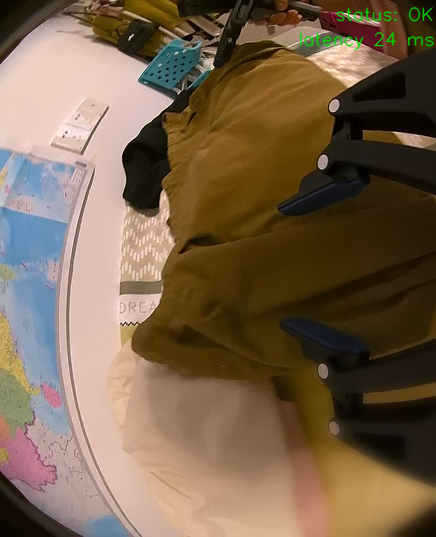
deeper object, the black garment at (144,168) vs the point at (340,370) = black garment at (144,168)
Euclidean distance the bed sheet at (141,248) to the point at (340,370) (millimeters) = 354
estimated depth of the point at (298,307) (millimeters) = 117
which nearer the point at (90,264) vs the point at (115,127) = point at (90,264)
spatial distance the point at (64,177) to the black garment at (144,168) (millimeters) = 170
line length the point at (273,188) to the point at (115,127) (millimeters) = 549
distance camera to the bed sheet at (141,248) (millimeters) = 344
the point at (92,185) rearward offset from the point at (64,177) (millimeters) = 51
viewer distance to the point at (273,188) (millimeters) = 131
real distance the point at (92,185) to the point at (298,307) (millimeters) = 427
